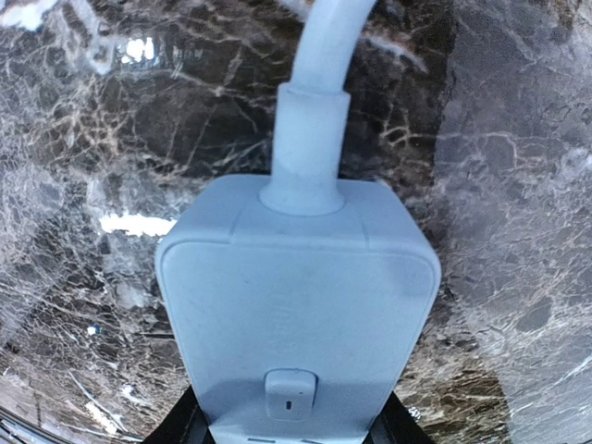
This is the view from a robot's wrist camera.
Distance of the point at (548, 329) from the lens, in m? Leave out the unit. 0.086
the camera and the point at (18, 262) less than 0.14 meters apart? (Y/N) Y.
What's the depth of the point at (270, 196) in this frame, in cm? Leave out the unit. 5.3
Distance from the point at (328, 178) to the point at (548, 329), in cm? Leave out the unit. 10.9
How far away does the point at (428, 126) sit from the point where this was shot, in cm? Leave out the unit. 5.8
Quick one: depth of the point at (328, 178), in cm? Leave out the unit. 5.1
